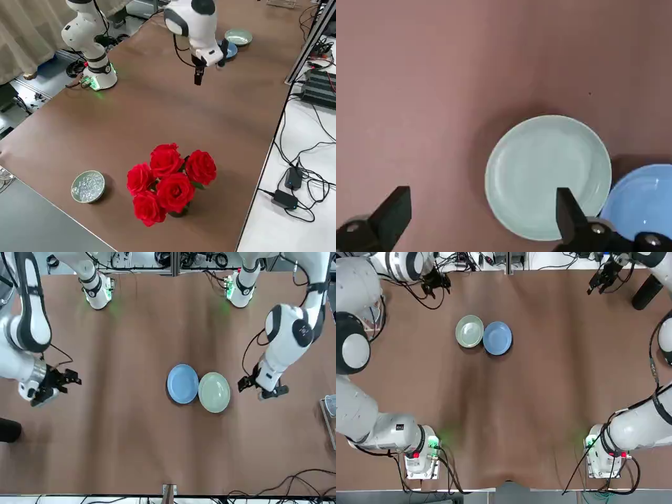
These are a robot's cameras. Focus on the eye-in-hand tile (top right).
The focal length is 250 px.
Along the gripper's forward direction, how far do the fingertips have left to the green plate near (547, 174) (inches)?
9.1 inches more.
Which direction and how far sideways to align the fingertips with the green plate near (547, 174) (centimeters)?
Best guess: 8.3 centimeters right.
